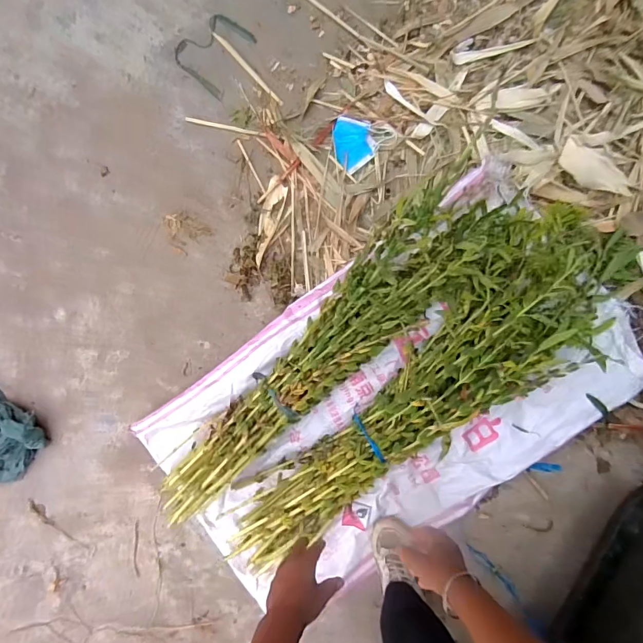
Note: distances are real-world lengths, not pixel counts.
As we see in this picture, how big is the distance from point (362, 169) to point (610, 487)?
92.2 cm

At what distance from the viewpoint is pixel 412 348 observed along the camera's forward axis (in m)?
0.924

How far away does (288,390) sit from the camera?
87.2cm

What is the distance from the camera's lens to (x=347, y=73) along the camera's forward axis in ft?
3.383

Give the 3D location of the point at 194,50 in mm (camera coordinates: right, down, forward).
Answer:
(-339, -724, 1091)

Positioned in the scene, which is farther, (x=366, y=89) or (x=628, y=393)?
(x=366, y=89)

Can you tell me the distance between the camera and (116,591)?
1.012 meters

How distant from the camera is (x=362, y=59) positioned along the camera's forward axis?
1026 millimetres

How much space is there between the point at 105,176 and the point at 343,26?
73.3 centimetres

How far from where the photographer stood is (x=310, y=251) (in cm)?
99.7

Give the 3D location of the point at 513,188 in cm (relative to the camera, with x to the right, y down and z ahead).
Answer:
(42.1, -29.2, 89.5)

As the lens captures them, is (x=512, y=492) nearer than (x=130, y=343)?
Yes

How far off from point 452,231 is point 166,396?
0.801 metres

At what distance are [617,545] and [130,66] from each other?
1594 millimetres

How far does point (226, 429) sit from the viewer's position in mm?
895

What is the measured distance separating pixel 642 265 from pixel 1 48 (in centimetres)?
174.2

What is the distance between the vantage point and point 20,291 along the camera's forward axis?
42.54 inches

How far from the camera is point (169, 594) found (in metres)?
0.998

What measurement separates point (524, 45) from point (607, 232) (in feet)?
1.597

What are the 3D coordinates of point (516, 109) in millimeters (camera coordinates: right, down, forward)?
(456, -496, 958)
